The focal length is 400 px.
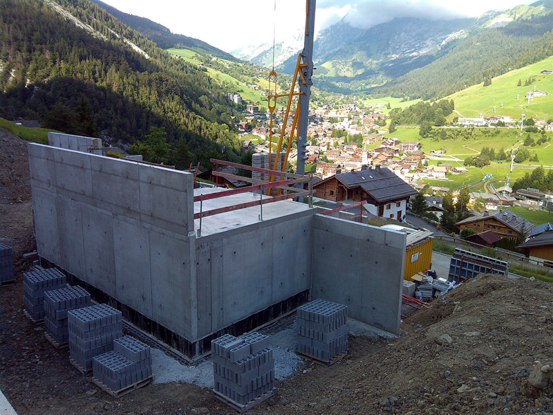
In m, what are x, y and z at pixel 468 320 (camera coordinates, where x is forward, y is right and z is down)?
(10.41, 4.94, 2.91)

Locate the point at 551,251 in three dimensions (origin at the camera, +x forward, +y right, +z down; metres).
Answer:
(34.81, 23.66, 3.78)

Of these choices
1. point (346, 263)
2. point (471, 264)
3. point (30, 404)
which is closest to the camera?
point (30, 404)

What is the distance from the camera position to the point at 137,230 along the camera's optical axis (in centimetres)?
1145

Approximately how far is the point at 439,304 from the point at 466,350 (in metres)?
5.55

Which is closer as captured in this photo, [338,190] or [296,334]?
[296,334]

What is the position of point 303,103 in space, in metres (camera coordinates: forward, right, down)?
(16.83, 1.14, -4.33)

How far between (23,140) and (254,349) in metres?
31.5

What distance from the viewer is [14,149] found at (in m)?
29.2

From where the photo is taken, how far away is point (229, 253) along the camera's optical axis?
36.1 ft

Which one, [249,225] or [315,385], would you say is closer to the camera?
[315,385]

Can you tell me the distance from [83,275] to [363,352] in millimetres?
9550

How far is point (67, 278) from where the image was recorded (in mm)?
14688

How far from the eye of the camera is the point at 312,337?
1070 cm

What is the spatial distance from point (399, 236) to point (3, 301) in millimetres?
13106

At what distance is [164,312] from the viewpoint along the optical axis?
10914 mm

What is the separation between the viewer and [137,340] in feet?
31.9

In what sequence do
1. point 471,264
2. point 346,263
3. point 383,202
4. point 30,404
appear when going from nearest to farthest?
point 30,404, point 346,263, point 471,264, point 383,202

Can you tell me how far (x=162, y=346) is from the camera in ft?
36.1

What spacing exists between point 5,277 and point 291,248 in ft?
34.9

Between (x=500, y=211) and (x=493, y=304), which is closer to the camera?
(x=493, y=304)

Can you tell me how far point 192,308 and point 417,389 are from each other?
5.43m

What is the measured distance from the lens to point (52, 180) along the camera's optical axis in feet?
48.9
